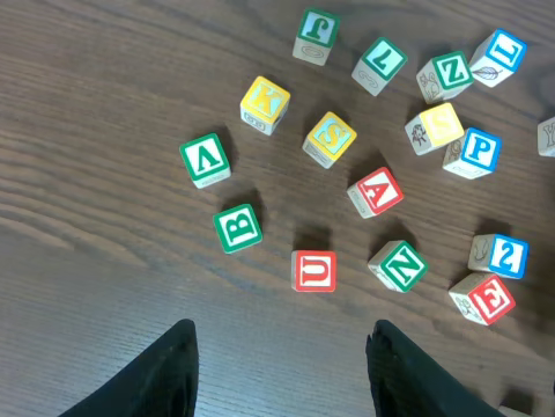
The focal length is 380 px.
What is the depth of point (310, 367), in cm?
30.2
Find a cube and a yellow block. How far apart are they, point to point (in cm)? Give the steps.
Cube: pixel (266, 99), depth ~ 29.5 cm
Yellow block: pixel (332, 134), depth ~ 29.5 cm
Gap across the image ~ 5.9 cm
Depth gap = 29.5 - 29.5 = 0.0 cm
Distance = sqrt(gap across the image**2 + depth gap**2) = sqrt(5.9**2 + 0.0**2) = 5.9 cm
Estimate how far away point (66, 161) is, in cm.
30.6
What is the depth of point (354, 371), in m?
0.30
